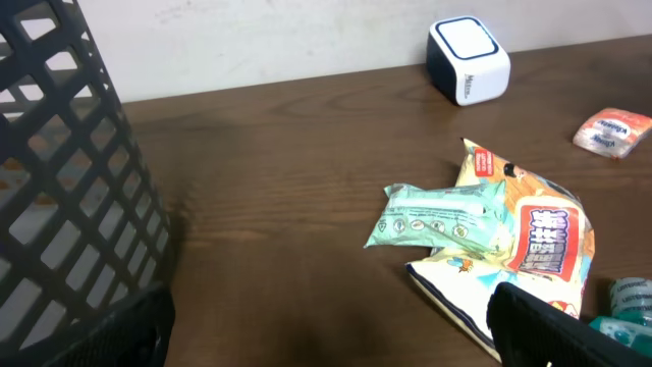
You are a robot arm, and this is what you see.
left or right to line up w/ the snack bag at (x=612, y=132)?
The answer is right.

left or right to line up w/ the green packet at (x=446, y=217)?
The answer is right.

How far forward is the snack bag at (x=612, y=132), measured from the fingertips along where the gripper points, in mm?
Something like 287 mm.

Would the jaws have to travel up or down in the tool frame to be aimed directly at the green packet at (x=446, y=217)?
You'd move down.

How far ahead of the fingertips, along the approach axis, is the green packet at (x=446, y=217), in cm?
The green packet at (x=446, y=217): 17 cm.

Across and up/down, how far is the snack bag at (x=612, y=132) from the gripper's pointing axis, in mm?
It's 320 mm right and 37 mm down.

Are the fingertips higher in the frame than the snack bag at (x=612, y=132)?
No.

